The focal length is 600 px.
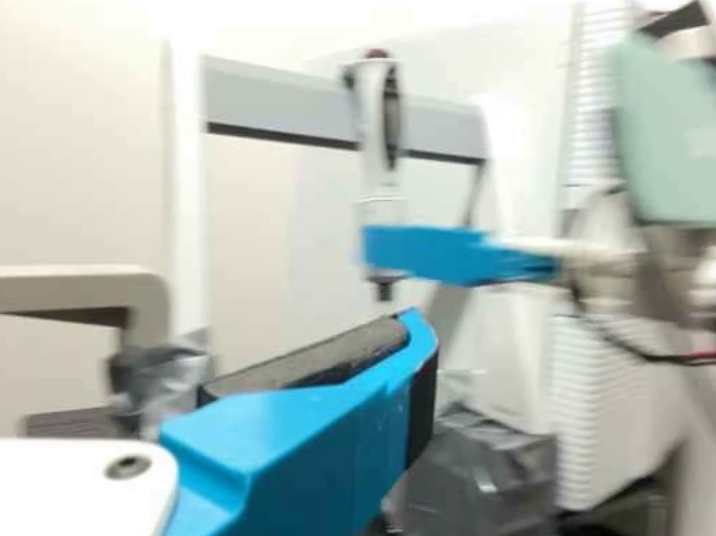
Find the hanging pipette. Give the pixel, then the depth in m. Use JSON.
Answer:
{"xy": [381, 123], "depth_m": 0.428}

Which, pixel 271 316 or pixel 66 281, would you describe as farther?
pixel 271 316

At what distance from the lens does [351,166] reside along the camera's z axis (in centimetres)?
67.4

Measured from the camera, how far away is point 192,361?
1.143 ft

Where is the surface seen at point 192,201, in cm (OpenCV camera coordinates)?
(-10.3, -4.1, 37.1)

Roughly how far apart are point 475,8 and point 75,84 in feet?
2.053

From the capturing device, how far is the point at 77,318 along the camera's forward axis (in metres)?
0.339

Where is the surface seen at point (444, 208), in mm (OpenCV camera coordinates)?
(83, -57, 579)

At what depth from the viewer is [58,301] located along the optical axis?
1.055 feet

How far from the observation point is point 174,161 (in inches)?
14.73

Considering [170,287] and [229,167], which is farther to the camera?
[229,167]

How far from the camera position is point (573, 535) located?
77.7 cm

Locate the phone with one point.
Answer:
(679, 128)

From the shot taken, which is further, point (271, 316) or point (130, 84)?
point (271, 316)

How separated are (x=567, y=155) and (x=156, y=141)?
57.9 cm

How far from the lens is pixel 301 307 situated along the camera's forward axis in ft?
2.433

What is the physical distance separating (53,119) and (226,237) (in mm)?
287

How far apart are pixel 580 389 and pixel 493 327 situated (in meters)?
0.089

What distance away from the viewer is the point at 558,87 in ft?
1.702
